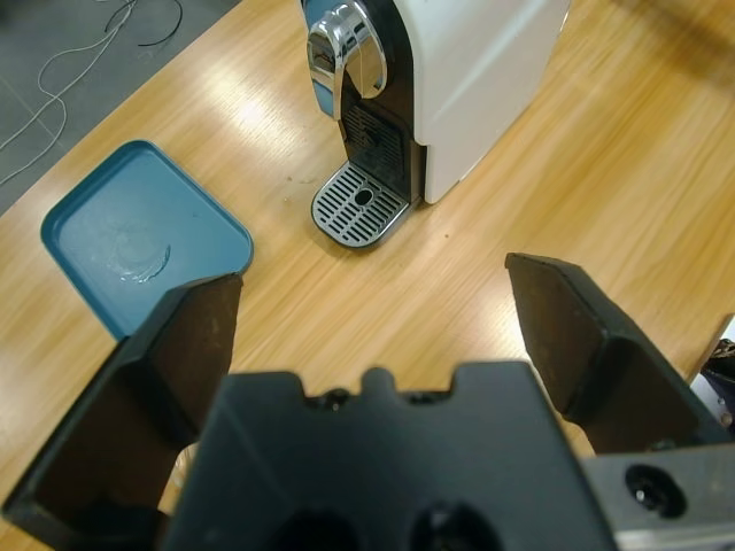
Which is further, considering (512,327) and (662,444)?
(512,327)

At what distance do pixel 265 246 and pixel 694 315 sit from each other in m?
0.415

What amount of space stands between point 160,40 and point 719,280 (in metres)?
2.172

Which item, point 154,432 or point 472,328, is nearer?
point 154,432

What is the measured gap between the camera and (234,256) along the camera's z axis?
1.194 ft

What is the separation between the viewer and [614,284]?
0.316 metres

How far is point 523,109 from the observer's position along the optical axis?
1.207 feet

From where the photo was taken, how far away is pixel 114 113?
0.440 meters

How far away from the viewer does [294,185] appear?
0.382 m

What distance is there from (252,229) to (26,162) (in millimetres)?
1842

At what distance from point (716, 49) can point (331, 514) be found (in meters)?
0.614

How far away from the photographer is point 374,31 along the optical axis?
18.5 centimetres

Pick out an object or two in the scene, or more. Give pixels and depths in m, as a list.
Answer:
- round slotted drip grate (361, 207): 0.339 m

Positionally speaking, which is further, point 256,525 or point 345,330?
point 345,330

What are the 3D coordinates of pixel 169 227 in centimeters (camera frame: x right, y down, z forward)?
(-23.1, -7.8, 38.2)

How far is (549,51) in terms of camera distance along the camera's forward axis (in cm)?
31.2

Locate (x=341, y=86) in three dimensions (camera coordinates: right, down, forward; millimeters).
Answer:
(-21, -131, 211)

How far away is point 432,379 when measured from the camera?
1.021 ft
